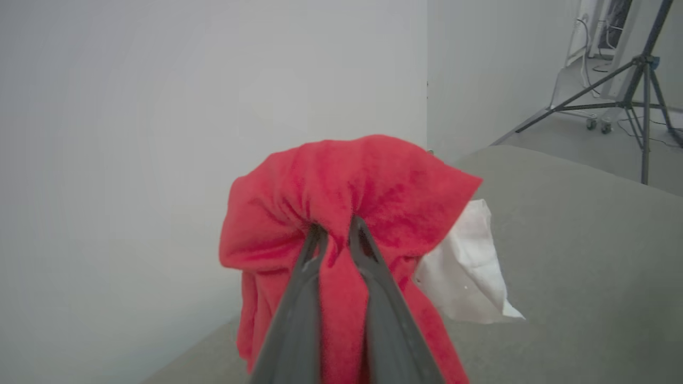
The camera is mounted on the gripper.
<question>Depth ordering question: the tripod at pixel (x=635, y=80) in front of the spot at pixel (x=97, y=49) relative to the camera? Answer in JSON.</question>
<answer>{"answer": false}</answer>
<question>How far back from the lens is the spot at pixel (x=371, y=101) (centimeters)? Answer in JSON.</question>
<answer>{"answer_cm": 55}</answer>
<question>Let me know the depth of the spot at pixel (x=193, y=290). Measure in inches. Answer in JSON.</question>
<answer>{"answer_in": 20}</answer>
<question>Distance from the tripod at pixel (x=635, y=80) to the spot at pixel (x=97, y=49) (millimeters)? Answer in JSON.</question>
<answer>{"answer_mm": 2063}</answer>
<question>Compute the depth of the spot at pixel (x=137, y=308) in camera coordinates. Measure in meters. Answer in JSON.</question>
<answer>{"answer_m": 0.46}</answer>
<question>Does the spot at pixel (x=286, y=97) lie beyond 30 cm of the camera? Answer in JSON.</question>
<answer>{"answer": true}</answer>
